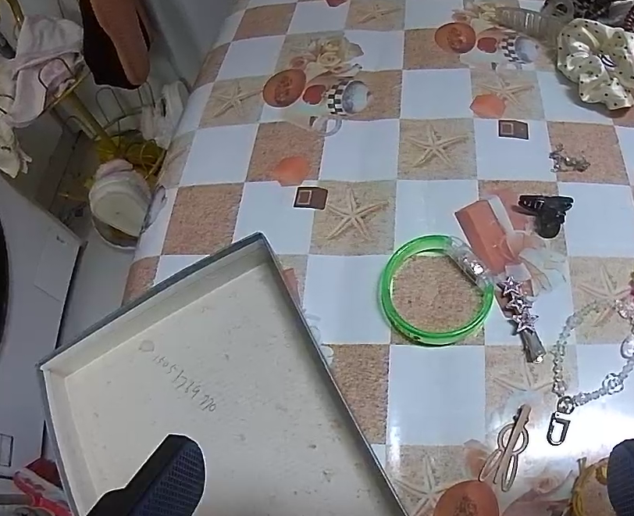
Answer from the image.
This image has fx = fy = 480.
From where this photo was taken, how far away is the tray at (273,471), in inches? 11.3 in
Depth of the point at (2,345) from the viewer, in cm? 83.3 cm
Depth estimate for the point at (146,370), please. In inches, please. 13.3 in
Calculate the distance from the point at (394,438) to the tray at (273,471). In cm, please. 8.1 cm
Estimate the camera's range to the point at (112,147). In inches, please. 43.9 in
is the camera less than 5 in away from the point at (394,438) no
